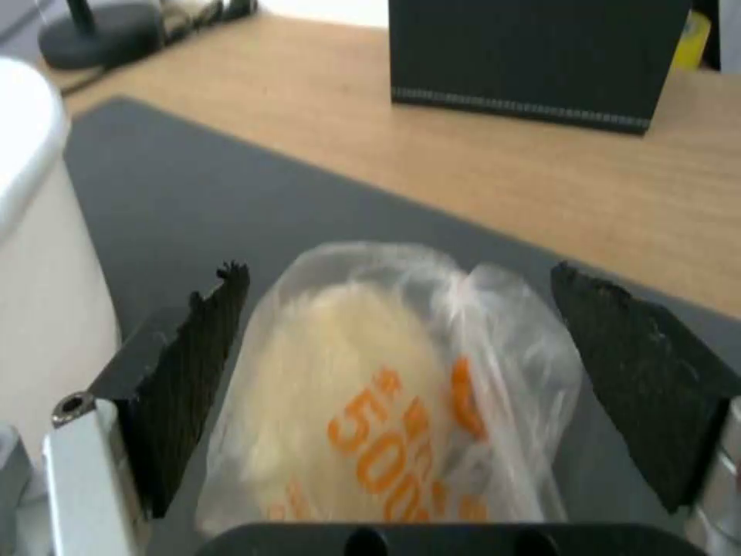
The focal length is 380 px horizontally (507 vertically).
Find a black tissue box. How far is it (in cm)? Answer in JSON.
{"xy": [532, 55], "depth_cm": 27.6}
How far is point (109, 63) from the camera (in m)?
0.461
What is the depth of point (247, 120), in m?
0.332
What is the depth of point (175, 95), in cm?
38.1
